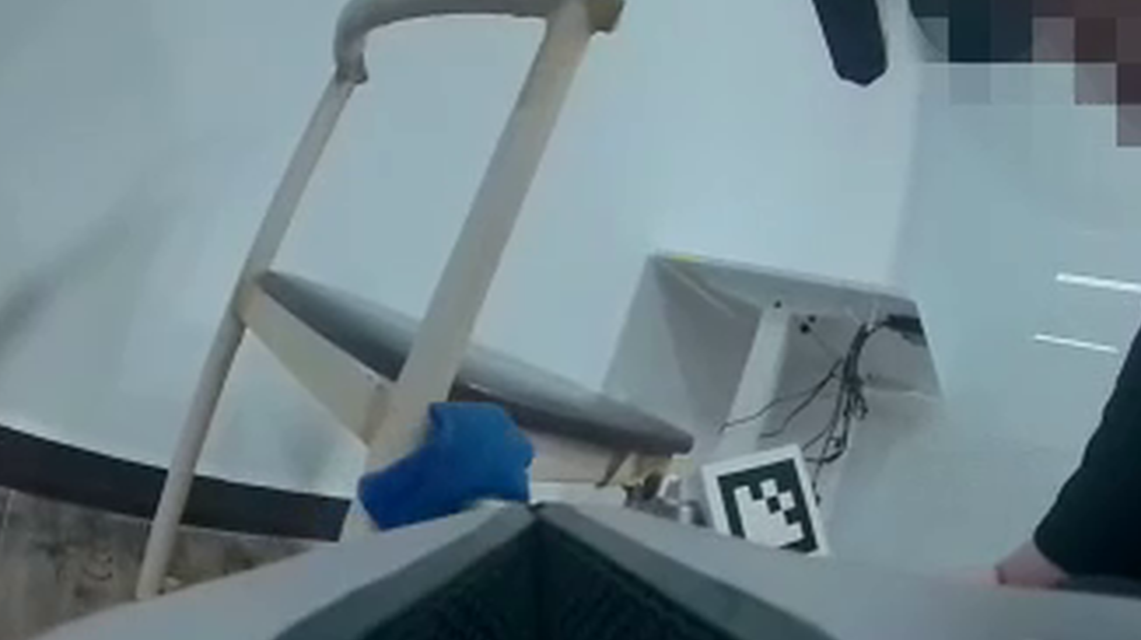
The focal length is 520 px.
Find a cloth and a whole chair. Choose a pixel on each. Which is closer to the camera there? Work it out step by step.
Cloth: pixel (446, 473), depth ~ 25.3 cm
Whole chair: pixel (498, 232), depth ~ 29.4 cm
Comparison: 25.3 < 29.4
Closer: cloth
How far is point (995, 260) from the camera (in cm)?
166.5
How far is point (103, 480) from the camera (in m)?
0.598
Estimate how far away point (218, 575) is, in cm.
60.3
